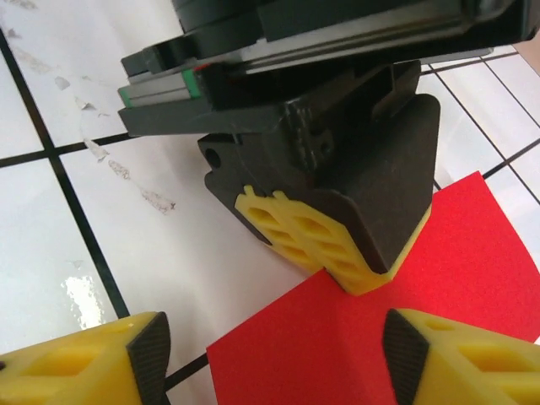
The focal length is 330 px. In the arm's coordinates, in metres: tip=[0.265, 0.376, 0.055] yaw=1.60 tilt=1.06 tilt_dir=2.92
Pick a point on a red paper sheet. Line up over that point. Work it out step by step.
Red paper sheet: pixel (310, 349)
Going straight down, the gripper lands at: (244, 344)
Gap right in the picture ≈ 0.023 m
Gap up in the picture ≈ -0.001 m
Picture right, in the arm's axes = (cos(yaw), sin(yaw)) = (cos(1.60), sin(1.60)) = (-0.029, 1.000)
Picture up, in the arm's axes = (-sin(yaw), cos(yaw)) = (-1.000, -0.029)
Move = gap right × picture right + gap up × picture up = 0.023 × (-0.029, 1.000) + (-0.001) × (-1.000, -0.029) = (0.000, 0.023) m
Target = tip + move = (0.265, 0.376) + (0.000, 0.023) = (0.265, 0.399) m
Distance to move = √(0.000² + 0.023²) = 0.023 m
Lined up before moving (within 0.02 m)? 0.023 ≥ 0.02, so no
